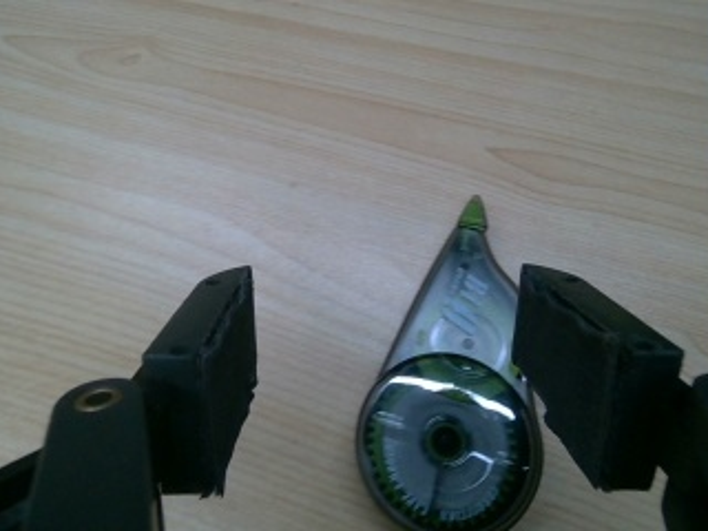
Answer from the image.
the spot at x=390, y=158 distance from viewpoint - 18.1cm.
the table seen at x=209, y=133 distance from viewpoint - 18.6cm.
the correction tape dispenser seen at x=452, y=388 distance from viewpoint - 13.1cm.
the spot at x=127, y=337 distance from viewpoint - 15.3cm.
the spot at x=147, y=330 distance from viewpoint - 15.4cm.
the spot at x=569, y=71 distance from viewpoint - 19.8cm.
